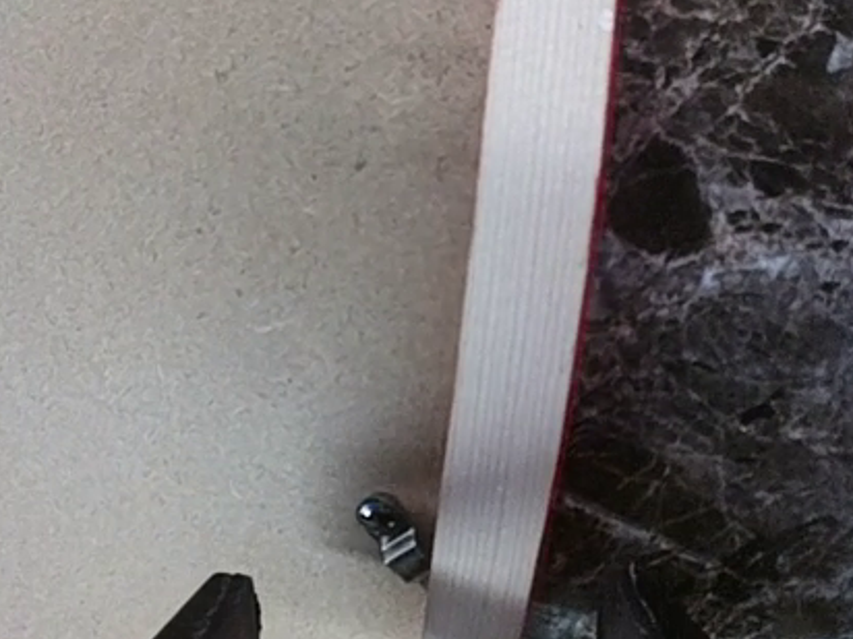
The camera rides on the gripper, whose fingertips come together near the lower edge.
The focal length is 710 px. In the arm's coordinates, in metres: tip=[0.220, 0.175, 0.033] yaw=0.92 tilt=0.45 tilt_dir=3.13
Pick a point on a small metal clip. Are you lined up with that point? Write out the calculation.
Small metal clip: at (384, 515)
Where the gripper would land: (459, 551)
Error right in the image ≈ -0.014 m
Error up in the image ≈ 0.004 m
Image right, in the arm's axes = (cos(yaw), sin(yaw)) = (cos(0.92), sin(0.92)) = (0.606, 0.796)
Image up, in the arm's axes = (-sin(yaw), cos(yaw)) = (-0.796, 0.606)
Move = error right × image right + error up × image up = -0.014 × (0.606, 0.796) + 0.004 × (-0.796, 0.606) = (-0.012, -0.009) m
Target = tip + move = (0.220, 0.175) + (-0.012, -0.009) = (0.208, 0.166) m
Distance to move = √((-0.012)² + (-0.009)²) = 0.015 m
Lined up (within 0.02 m)? 0.015 < 0.02, so yes
